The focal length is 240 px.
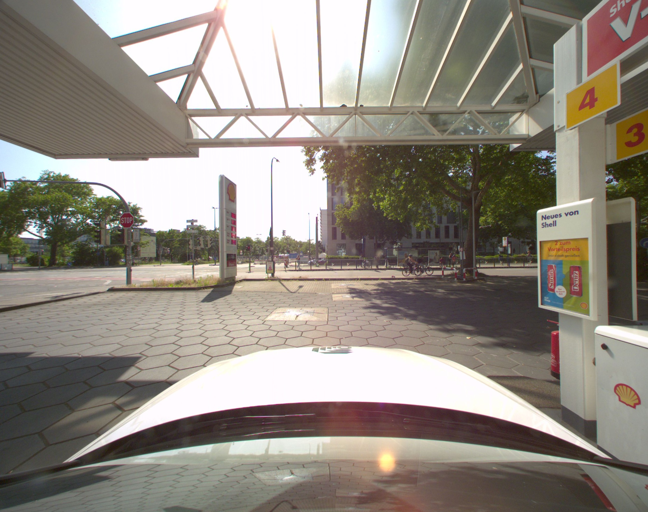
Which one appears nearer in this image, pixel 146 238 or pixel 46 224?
pixel 46 224

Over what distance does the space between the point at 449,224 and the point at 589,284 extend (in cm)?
6946

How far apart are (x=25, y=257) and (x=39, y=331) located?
251 feet

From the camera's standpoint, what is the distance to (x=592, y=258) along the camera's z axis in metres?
1.96

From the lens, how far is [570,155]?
77.7 inches

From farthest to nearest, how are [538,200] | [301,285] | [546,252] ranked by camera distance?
[538,200] → [301,285] → [546,252]

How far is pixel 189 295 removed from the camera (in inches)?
376

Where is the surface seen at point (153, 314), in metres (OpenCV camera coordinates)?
(-4.70, 1.58, 6.49)

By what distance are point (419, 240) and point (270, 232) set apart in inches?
2132

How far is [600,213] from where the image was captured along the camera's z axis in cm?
200

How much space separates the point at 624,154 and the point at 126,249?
7125 centimetres

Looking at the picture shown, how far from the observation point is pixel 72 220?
46.7 m

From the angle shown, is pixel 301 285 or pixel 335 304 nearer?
pixel 335 304

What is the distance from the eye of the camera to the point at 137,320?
19.3 feet

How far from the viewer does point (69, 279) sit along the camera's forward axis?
20834mm

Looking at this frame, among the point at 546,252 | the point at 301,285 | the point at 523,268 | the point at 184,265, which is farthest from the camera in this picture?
the point at 184,265

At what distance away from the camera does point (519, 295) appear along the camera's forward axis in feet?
29.4

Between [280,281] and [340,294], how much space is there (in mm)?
5362

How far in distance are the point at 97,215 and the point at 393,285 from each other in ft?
225

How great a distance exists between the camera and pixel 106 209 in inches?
2031

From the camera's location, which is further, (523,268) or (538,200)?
(523,268)

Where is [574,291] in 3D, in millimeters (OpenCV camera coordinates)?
(1904, 279, 1876)

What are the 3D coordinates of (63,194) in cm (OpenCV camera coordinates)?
(-4911, -1091, 4491)
